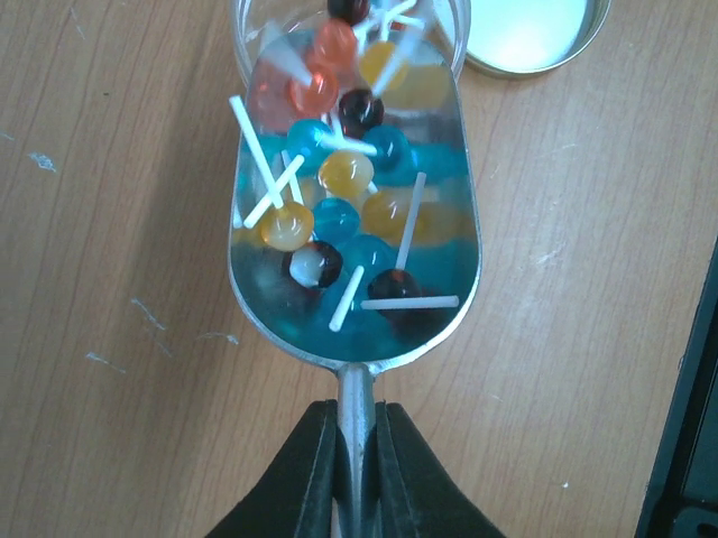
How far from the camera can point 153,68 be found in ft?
0.668

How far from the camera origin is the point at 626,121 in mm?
214

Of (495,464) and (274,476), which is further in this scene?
(495,464)

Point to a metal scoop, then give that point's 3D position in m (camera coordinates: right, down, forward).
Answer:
(443, 241), at (0.022, -0.007, 0.107)

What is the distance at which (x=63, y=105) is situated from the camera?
202mm

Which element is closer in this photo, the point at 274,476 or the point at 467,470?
the point at 274,476

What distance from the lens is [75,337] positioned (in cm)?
20.2

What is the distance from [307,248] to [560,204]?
0.499 ft

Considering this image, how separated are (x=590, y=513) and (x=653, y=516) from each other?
0.033 meters

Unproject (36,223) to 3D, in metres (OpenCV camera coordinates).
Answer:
(-0.148, -0.022, 0.201)

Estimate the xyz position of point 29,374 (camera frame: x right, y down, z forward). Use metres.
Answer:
(-0.151, 0.048, 0.201)

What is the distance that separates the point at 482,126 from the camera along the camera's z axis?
0.691ft

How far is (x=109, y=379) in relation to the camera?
0.203 metres

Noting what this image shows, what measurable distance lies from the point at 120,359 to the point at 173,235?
0.062m

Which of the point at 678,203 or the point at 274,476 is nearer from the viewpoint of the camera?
the point at 274,476

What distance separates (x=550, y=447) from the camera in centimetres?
21.2

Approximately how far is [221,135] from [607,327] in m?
0.207

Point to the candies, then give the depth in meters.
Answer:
(343, 175), 0.116 meters

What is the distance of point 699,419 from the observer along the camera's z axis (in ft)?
0.710
